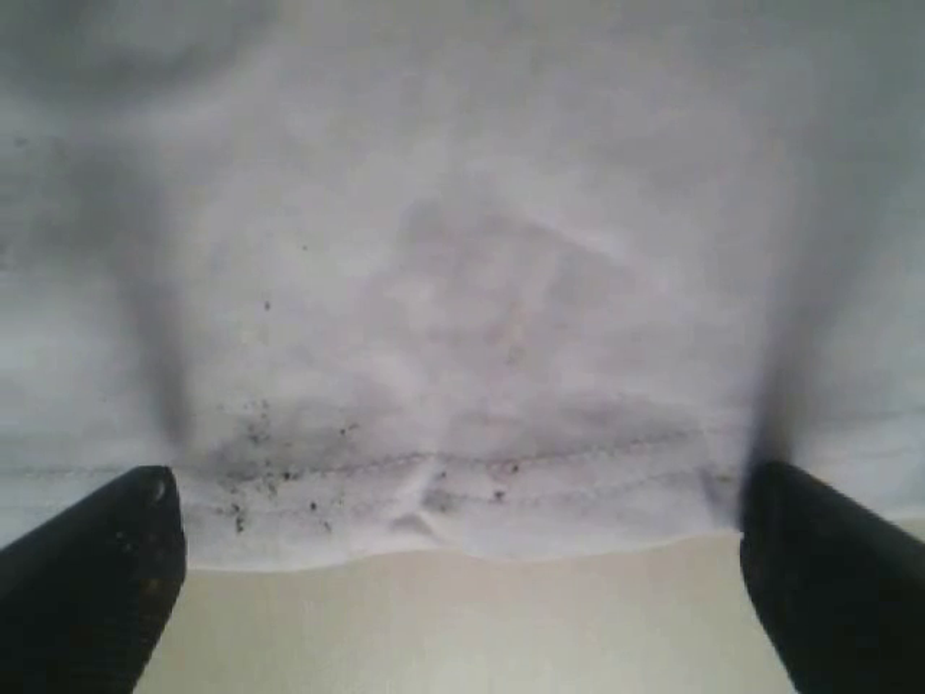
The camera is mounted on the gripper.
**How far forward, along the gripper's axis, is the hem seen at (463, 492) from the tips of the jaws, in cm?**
0.9 centimeters

